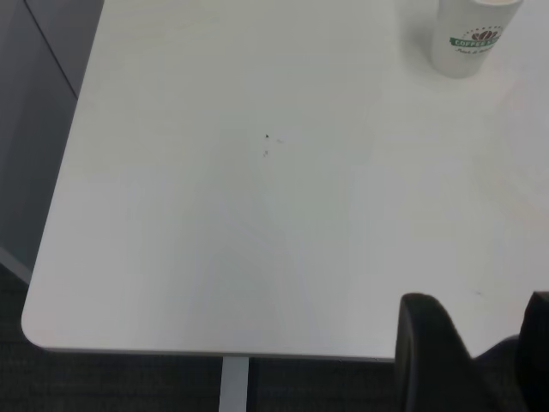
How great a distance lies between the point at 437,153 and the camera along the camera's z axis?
549 mm

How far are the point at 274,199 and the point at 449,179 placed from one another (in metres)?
0.177

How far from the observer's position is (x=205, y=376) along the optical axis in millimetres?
1245

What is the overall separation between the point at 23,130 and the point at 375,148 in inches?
24.73

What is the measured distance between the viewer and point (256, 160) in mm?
551

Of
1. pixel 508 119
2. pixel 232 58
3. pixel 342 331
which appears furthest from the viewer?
pixel 232 58

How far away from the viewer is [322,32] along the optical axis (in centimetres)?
63.2

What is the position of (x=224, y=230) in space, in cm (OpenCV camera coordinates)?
(-5.5, 1.8, 51.4)

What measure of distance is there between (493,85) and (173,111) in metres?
0.356

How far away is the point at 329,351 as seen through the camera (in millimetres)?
458

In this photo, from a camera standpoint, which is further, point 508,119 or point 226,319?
point 508,119

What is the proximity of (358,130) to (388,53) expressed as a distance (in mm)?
115

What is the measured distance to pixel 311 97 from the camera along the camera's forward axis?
0.588 metres

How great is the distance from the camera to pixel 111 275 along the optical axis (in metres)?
0.495

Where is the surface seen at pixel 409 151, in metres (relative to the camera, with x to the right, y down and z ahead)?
(0.135, -0.064, 0.551)

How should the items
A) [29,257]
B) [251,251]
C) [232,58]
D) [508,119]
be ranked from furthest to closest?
[29,257] → [232,58] → [508,119] → [251,251]

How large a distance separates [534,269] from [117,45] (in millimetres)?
515

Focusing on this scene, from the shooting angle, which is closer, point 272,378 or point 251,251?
point 251,251

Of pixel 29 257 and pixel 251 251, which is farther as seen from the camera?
pixel 29 257

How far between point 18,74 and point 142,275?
0.563 m

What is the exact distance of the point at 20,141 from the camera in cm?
87.2

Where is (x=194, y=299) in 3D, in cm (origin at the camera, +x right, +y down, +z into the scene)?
(-7.9, 8.1, 48.2)

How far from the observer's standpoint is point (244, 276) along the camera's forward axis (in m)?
0.492
